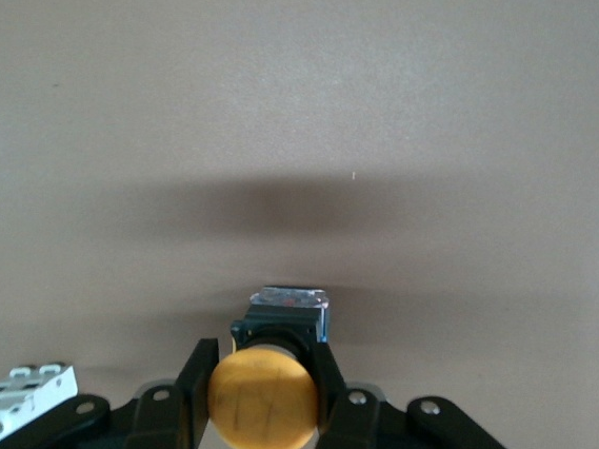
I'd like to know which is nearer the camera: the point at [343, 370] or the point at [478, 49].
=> The point at [478, 49].
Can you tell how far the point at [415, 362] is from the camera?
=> 21.7 cm.
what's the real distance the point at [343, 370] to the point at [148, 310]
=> 10.8 cm.
